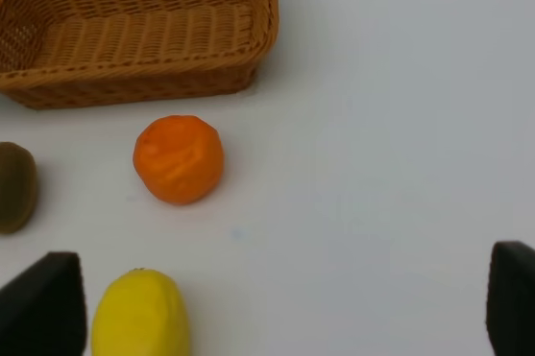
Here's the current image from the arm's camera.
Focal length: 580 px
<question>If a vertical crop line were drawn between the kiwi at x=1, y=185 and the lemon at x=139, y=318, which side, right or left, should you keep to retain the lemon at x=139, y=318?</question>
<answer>right</answer>
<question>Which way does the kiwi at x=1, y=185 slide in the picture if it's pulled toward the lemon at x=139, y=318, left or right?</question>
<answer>right</answer>
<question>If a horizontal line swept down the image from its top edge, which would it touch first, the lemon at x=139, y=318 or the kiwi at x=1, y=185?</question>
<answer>the kiwi</answer>
